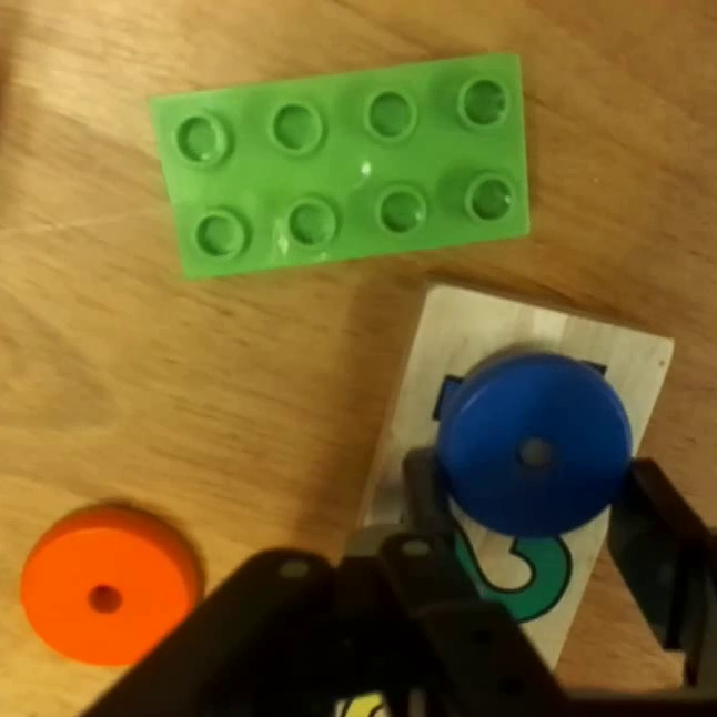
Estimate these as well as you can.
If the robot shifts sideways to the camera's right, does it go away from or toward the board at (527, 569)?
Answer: toward
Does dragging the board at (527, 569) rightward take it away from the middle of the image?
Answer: yes
